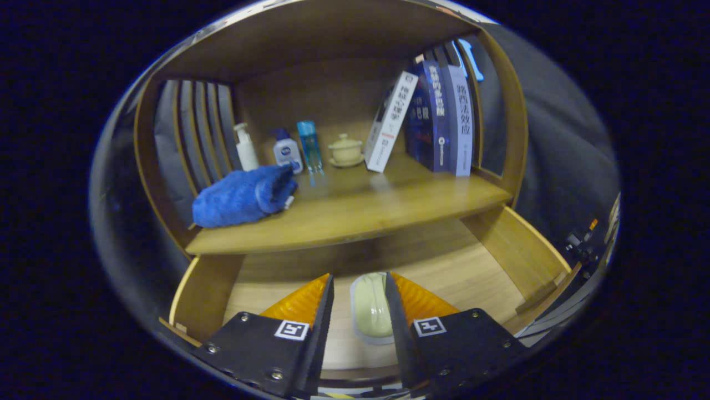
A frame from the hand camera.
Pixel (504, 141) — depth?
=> Pixel (504, 141) has a depth from the camera of 197 mm.
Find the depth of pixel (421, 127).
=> Relative to the camera, pixel (421, 127) sits at a depth of 322 mm.
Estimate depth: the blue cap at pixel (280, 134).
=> Relative to the camera, the blue cap at pixel (280, 134) sits at a depth of 369 mm.
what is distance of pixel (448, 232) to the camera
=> In camera coordinates, pixel (448, 232) has a depth of 320 mm.
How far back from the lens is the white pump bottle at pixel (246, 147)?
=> The camera is separated from the white pump bottle at pixel (246, 147) by 346 mm.
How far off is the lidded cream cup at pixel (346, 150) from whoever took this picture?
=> The lidded cream cup at pixel (346, 150) sits 372 mm from the camera.
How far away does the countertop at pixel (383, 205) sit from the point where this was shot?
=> The distance from the camera to the countertop at pixel (383, 205) comes out to 236 mm.
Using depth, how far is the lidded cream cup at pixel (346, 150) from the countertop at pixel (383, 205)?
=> The straight-line distance between the lidded cream cup at pixel (346, 150) and the countertop at pixel (383, 205) is 202 mm.
